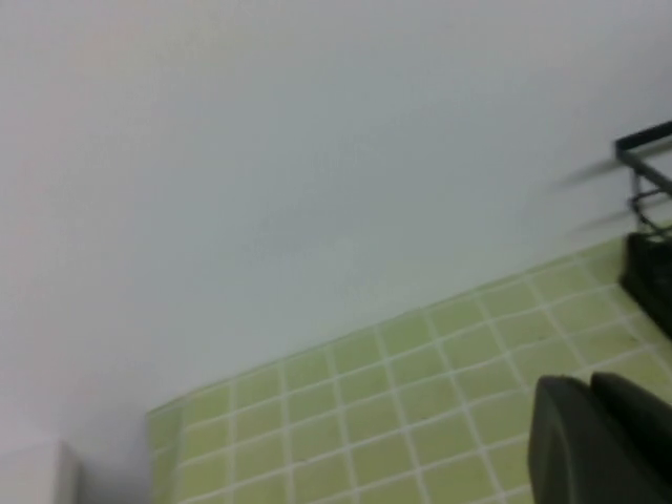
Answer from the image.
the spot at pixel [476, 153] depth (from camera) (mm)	505
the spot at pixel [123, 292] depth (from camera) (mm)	504
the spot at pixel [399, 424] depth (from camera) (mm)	441
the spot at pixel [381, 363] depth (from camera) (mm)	488
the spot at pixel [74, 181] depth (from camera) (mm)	442
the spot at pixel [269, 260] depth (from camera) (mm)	520
